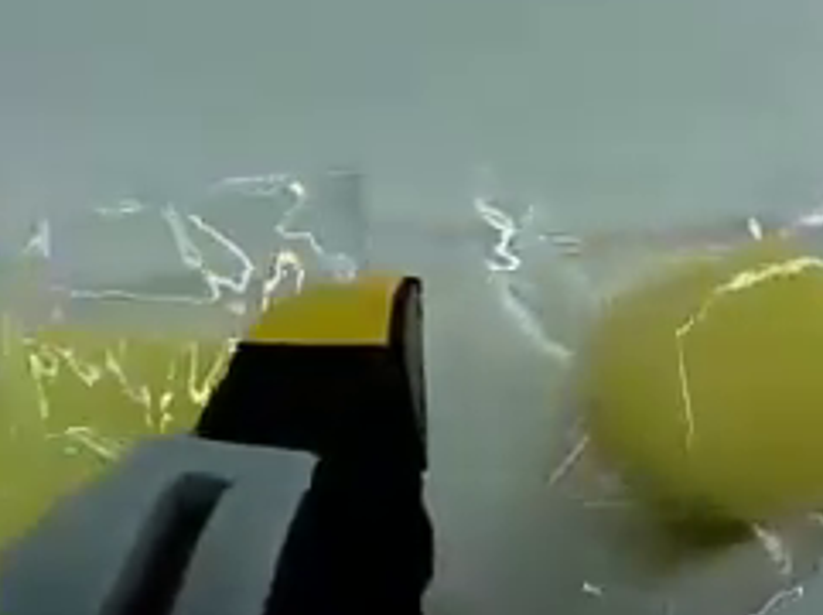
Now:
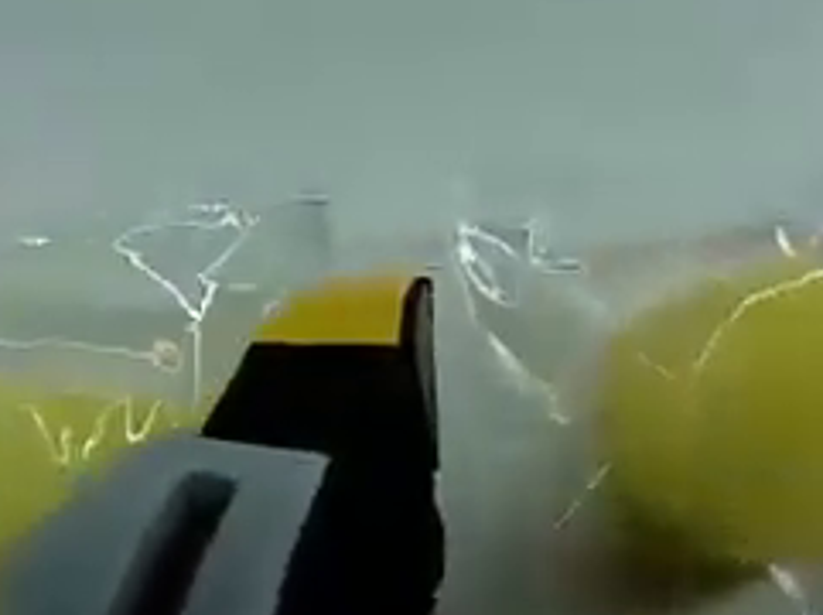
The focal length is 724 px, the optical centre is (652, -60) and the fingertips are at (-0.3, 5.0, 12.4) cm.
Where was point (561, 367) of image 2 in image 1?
[563, 335]
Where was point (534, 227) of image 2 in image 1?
[532, 211]
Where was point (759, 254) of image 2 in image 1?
[735, 241]
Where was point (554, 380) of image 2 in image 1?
[562, 343]
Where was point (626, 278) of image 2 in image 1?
[615, 258]
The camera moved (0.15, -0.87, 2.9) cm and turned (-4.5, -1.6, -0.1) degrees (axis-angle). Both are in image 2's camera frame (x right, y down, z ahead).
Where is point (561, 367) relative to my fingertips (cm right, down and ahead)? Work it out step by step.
Same point in image 1: (563, 335)
Lens distortion: noticeable, but triangulation still works here
Without the rotation = (563, 335) rotated by (4.5, 1.6, 0.1) degrees = (586, 263)
Disparity in y = 263 - 367 = -104 px
Pixels from centre = 263 - (-60) = 323 px
Depth = (focal length * move down - pixels from centre * move ahead) / disparity = (724 * (-0.87) - 323 * 2.9) / (-104) = (-629.88 - 936.7) / (-104) = -1566.58 / (-104) = 15.1 cm
Right of the camera ≈ -2.2 cm
Down from the camera ≈ 10.2 cm
Offset = (right, down, depth) - fingertips = (-2.2, 10.2, 15.1) - (-0.3, 5.0, 12.4) = (-1.9, 5.2, 2.7) cm
Is that point where the fingertips would close? no
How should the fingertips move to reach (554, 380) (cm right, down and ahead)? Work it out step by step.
Same point in image 1: (562, 343)
Lens distortion: too large to triangulate
Depth by eye ≈ 14.2 cm
Right of the camera ≈ -2.2 cm
Down from the camera ≈ 10.0 cm
Offset = (right, down, depth) - fingertips = (-2.2, 10.0, 14.2) - (-0.3, 5.0, 12.4) = (-1.9, 5.0, 1.8) cm
Is that point where the fingertips would close? no
